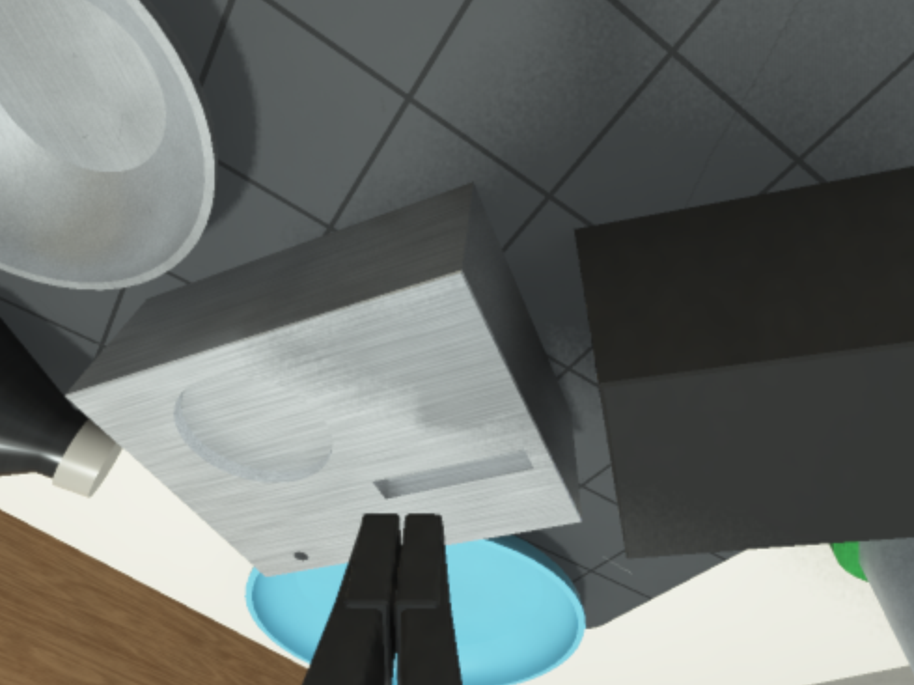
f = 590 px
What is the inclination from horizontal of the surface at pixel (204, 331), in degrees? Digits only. 90
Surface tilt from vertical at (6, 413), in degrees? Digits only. 21
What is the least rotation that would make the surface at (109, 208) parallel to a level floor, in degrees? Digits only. 41
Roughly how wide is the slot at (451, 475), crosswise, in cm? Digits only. 1.0
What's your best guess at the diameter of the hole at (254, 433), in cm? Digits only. 5.0
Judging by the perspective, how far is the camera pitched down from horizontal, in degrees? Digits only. 50
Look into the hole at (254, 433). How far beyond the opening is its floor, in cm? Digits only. 0.5
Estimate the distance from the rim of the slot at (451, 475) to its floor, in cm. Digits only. 0.8
